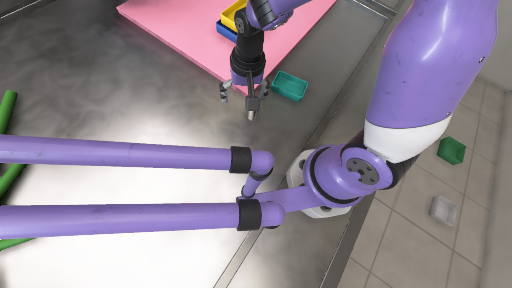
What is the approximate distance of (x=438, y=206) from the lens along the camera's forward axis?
4.663 feet

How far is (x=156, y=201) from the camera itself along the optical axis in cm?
40.1

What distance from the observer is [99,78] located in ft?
1.622

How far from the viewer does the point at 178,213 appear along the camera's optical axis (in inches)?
5.07

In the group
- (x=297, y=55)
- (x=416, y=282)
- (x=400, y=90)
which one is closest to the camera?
(x=400, y=90)

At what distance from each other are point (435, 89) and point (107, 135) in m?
0.555

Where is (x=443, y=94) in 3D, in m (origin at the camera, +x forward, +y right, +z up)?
(0.152, 0.146, 0.038)

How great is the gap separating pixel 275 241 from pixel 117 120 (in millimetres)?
446

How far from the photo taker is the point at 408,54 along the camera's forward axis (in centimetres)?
14.7

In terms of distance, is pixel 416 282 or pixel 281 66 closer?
pixel 281 66

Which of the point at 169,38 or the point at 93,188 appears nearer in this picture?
the point at 93,188

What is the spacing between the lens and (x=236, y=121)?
495mm

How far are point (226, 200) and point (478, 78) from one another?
2.971m

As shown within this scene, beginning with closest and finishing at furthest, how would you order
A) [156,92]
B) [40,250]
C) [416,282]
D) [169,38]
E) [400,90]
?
[400,90]
[40,250]
[156,92]
[169,38]
[416,282]

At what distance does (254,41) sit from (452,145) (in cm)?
211.3

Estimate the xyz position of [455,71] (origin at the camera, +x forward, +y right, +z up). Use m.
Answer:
(0.139, 0.142, 0.051)

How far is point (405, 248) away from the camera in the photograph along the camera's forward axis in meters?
1.282

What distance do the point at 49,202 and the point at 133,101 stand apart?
0.259 metres

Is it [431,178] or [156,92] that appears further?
[431,178]

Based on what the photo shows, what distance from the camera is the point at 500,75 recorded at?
6.305 ft

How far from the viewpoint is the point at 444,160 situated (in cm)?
158.5

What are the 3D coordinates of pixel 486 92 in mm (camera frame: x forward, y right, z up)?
(1961, 2305, 515)

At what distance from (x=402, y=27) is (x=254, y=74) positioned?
0.250 meters
